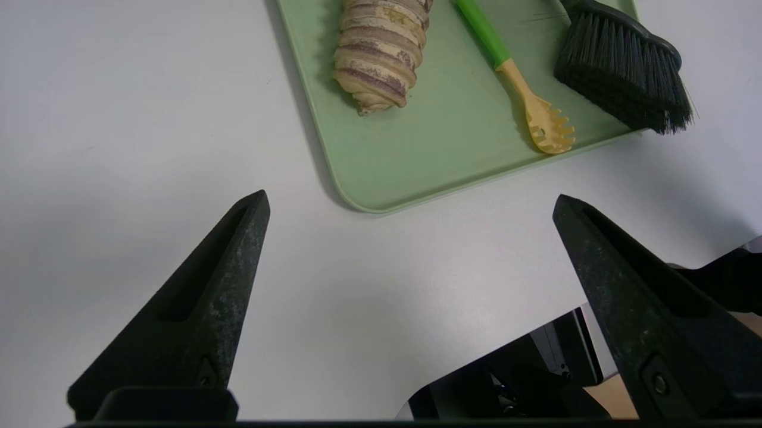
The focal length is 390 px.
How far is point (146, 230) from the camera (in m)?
0.25
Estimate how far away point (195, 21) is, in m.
0.27
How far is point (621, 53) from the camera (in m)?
0.35
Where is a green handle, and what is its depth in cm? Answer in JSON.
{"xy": [501, 55], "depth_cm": 34.1}
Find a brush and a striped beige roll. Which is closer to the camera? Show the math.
Brush: pixel (617, 63), depth ≈ 34.6 cm
Striped beige roll: pixel (384, 24), depth ≈ 27.1 cm
Comparison: 27.1 < 34.6
Answer: striped beige roll
